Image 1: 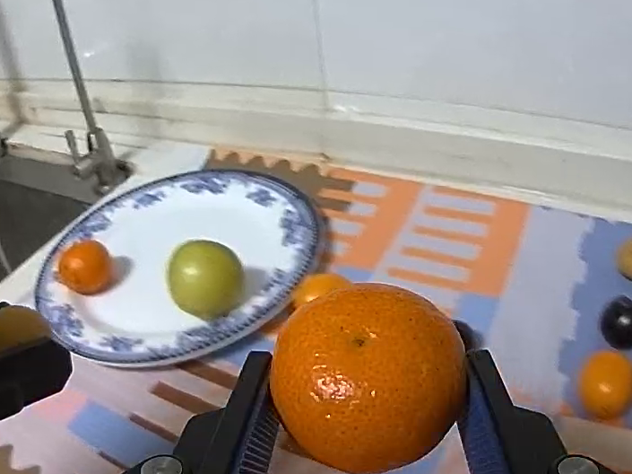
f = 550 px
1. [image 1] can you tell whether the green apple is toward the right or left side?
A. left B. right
A. left
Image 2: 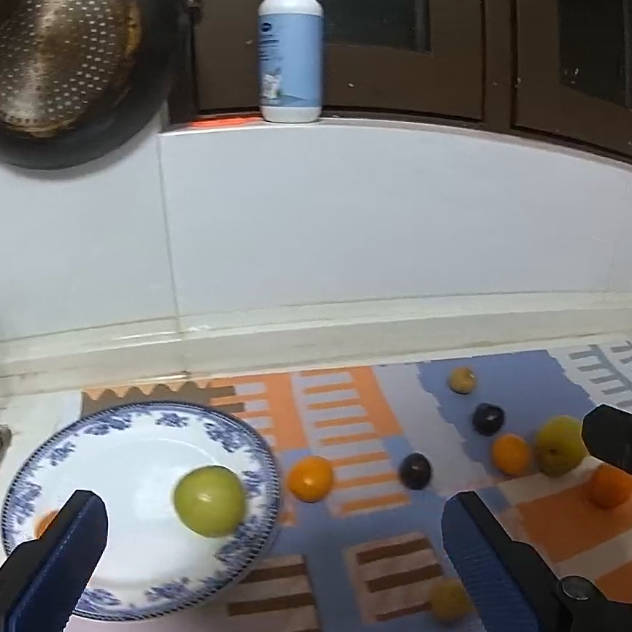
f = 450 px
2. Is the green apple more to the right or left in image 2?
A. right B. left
B. left
